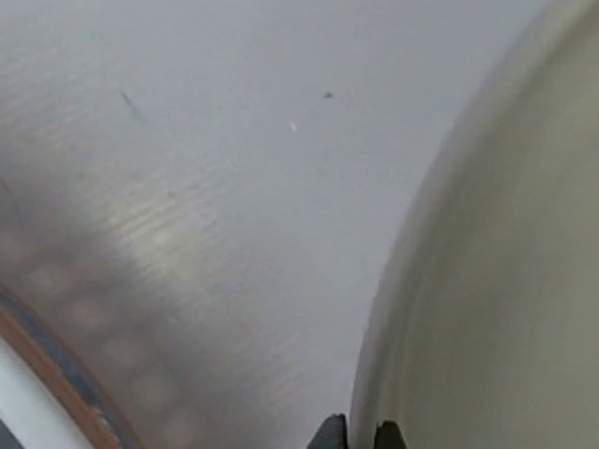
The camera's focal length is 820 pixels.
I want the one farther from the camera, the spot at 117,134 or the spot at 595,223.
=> spot at 117,134
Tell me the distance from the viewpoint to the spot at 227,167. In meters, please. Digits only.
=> 0.374
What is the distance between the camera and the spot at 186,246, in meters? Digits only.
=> 0.371
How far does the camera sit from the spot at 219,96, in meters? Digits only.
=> 0.375
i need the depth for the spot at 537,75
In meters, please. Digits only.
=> 0.143
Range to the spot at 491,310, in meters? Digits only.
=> 0.155
